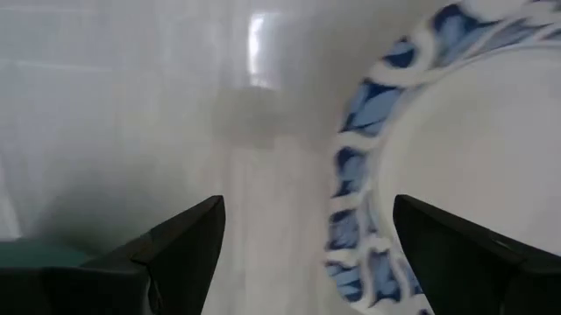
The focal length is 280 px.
Question: How far off is the point at x=281, y=55 from whoever took this picture? In cm, please. Answer in JSON.
Answer: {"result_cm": 14.5}

Question: How far are the point at x=274, y=226 and the point at x=168, y=77 from each other? In cm, please. Answer in JSON.
Answer: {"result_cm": 10.7}

Question: Find the distance between the point at x=281, y=55 and the point at x=214, y=248. In cm, please. Answer in JSON.
Answer: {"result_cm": 10.0}

Question: what is distance between the point at x=311, y=277 and the point at x=228, y=138
In cm, please. Answer in JSON.
Answer: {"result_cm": 10.8}

Question: What's the distance to the point at x=228, y=138 from the camera position? In cm, please. Answer in JSON.
Answer: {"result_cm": 16.2}

